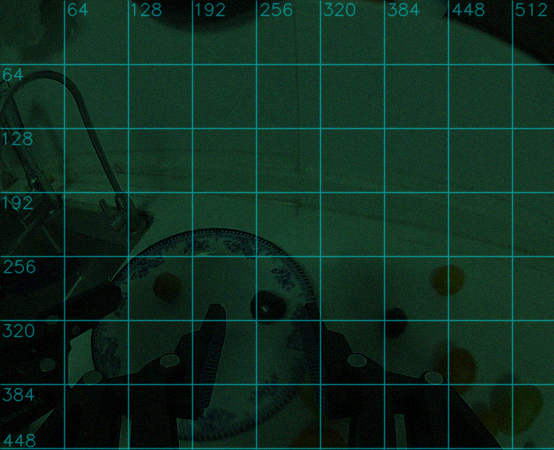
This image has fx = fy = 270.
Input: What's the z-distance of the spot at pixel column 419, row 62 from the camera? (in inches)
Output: Approx. 7.5 inches.
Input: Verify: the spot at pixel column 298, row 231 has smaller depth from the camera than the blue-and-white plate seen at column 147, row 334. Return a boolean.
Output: False
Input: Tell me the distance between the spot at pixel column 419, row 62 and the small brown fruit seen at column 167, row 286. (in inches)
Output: Approx. 12.7 inches.
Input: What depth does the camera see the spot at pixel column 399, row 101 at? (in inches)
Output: Approx. 8.9 inches.
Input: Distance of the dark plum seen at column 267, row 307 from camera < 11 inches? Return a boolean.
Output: True
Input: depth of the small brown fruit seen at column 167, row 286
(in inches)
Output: Approx. 8.9 inches.
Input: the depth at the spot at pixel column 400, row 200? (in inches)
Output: Approx. 11.4 inches.
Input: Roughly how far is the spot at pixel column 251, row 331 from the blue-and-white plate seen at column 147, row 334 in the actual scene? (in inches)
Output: Approx. 3.9 inches.
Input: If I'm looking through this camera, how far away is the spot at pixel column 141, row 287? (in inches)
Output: Approx. 9.7 inches.
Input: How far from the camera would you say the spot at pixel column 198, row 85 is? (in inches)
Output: Approx. 10.8 inches.
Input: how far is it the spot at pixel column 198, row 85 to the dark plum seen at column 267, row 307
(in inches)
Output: Approx. 10.1 inches.
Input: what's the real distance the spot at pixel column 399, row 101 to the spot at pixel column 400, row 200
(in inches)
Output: Approx. 4.6 inches.
